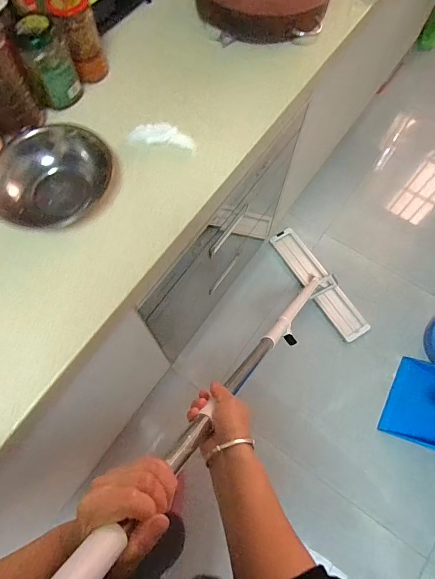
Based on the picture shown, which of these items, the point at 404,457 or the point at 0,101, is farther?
the point at 404,457

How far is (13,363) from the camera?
479mm

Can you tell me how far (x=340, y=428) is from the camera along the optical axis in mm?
1230

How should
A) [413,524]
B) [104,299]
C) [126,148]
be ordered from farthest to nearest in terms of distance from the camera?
[413,524] > [126,148] > [104,299]

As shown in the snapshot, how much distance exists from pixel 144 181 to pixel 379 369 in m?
1.09

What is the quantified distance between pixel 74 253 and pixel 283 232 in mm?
1042

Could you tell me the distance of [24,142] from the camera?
0.54 metres

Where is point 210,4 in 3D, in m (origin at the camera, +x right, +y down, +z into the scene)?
(-0.013, -0.521, 0.668)

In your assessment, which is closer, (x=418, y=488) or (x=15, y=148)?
(x=15, y=148)

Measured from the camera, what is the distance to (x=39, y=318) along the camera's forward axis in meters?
0.50

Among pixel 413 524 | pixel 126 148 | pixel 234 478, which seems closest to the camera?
pixel 234 478

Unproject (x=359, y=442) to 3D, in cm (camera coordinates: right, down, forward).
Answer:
(46.5, 50.4, 121.9)

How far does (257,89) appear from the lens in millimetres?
648

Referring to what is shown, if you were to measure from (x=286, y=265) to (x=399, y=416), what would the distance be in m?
0.64

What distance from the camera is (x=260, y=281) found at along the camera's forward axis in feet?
4.50

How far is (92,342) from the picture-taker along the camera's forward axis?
0.50 metres

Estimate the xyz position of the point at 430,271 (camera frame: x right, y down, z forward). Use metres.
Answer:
(0.806, -0.069, 1.418)

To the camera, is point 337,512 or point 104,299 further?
point 337,512

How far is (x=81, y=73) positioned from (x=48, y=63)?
0.06m

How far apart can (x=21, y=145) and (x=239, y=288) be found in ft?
3.04

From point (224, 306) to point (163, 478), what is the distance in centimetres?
102.3

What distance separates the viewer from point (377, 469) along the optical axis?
3.914ft

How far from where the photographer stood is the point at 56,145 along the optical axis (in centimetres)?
53.9
